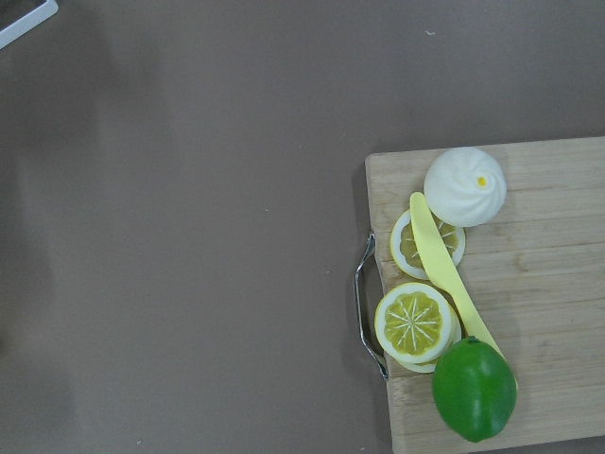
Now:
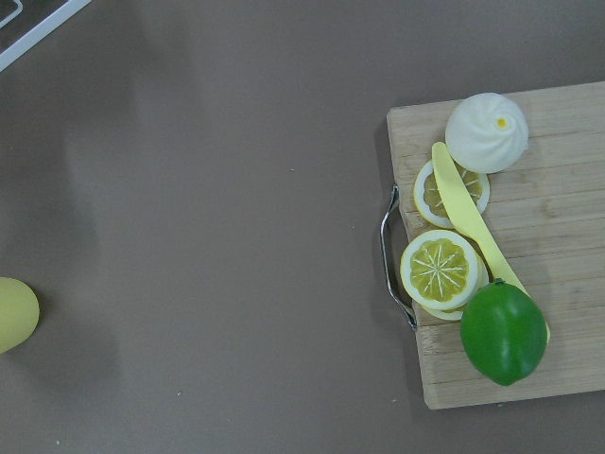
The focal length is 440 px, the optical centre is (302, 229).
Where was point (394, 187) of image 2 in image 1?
[371, 234]
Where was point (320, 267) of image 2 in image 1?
[293, 313]
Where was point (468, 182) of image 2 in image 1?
[444, 233]
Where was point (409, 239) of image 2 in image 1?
[384, 290]
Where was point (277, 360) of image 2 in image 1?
[244, 409]
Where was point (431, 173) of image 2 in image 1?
[408, 223]
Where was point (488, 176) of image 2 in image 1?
[464, 229]
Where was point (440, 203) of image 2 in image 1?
[415, 254]
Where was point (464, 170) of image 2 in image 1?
[441, 222]
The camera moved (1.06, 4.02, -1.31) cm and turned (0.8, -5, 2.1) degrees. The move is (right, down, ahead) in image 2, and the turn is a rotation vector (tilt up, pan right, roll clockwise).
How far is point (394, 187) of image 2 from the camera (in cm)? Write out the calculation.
In image 1: (371, 234)
Lens distortion: small
Without the rotation = (371, 234) rotated by (-0.8, 5, -2.1) degrees = (411, 237)
Shift in y = 237 - 187 = 50 px
Pixels from centre = 237 - 229 = 8 px
Depth = (focal length * move down - pixels from centre * move ahead) / shift = (440 * 4.02 - 8 * (-1.31)) / 50 = (1768.8 - (-10.48)) / 50 = 1779.28 / 50 = 35.6 cm
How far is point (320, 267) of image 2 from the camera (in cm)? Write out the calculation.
In image 1: (293, 313)
Lens distortion: small
Without the rotation = (293, 313) rotated by (-0.8, 5, -2.1) degrees = (335, 319)
Shift in y = 319 - 267 = 52 px
Pixels from centre = 319 - 229 = 90 px
Depth = (focal length * move down - pixels from centre * move ahead) / shift = (440 * 4.02 - 90 * (-1.31)) / 52 = (1768.8 - (-117.9)) / 52 = 1886.7 / 52 = 36.3 cm
